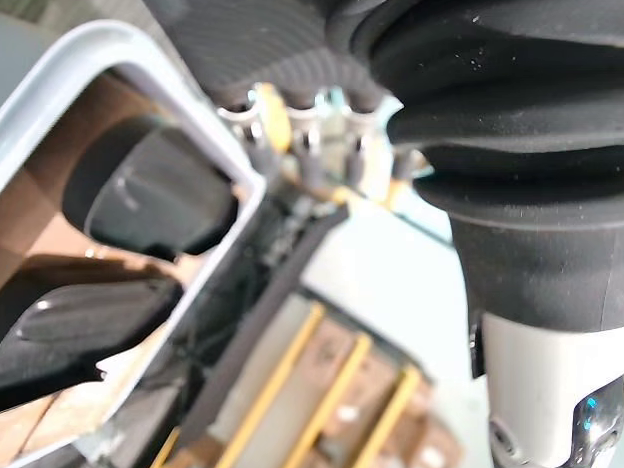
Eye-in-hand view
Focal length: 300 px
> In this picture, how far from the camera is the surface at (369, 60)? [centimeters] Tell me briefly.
6.8 cm, roughly.
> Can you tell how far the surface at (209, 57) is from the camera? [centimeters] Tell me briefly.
8.4 cm.
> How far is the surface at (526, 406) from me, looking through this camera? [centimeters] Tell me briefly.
8.1 cm.
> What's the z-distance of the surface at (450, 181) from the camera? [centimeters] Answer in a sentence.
Its depth is about 6.8 cm.
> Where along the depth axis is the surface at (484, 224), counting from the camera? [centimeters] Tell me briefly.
Maybe 6.5 cm.
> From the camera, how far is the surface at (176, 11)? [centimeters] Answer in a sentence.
I'd say 7.2 cm.
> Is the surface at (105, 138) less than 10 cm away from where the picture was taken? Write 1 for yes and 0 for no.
0
